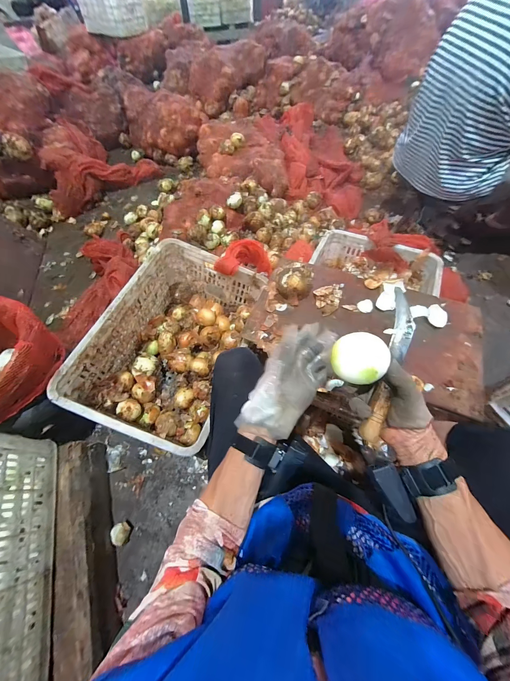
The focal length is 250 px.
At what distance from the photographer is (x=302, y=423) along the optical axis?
29.97 inches

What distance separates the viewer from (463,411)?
0.511m

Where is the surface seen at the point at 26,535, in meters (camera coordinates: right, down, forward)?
(-0.498, 0.425, 0.545)

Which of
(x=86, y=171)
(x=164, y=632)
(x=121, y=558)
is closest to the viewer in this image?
(x=164, y=632)

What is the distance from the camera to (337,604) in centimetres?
22.2

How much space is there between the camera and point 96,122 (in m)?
1.682

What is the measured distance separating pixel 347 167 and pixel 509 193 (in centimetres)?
73.9

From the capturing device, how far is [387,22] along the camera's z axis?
1580 millimetres

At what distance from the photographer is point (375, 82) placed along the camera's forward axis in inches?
68.14

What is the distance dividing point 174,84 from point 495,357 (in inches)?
104.03

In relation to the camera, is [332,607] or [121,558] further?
[121,558]

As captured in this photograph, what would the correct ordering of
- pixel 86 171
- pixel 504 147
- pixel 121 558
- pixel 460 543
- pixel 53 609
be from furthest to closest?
1. pixel 86 171
2. pixel 504 147
3. pixel 121 558
4. pixel 53 609
5. pixel 460 543

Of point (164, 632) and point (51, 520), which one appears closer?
point (164, 632)

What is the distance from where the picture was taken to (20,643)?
458 millimetres

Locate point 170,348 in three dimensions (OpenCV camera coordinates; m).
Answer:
(-0.275, 0.025, 0.808)

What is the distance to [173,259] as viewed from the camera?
0.824 m

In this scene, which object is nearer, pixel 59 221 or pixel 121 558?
pixel 121 558

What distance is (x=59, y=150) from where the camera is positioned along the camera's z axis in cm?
142.2

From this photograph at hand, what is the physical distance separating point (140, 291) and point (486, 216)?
1522 mm

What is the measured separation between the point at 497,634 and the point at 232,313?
84.9 cm

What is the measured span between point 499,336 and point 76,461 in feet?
4.824

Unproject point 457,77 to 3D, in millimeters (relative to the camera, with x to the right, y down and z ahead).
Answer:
(562, -730, 695)

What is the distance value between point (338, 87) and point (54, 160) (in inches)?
76.50
